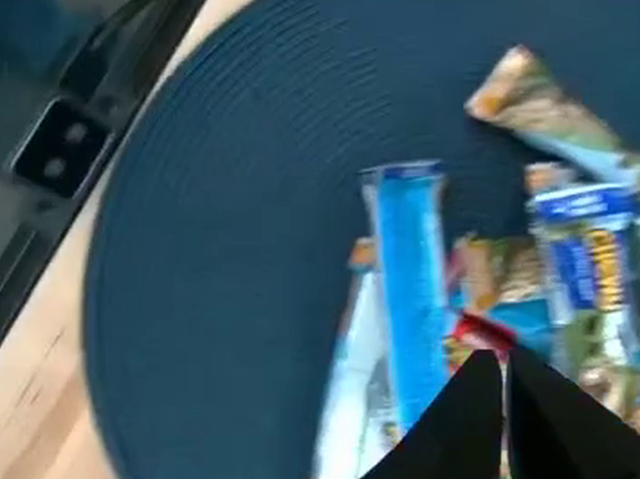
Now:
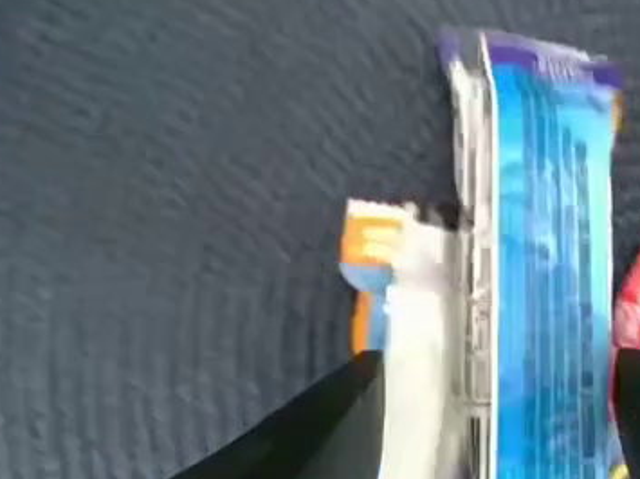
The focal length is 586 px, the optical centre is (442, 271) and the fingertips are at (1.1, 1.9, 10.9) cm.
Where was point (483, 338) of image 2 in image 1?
[379, 290]
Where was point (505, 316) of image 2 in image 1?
[385, 279]
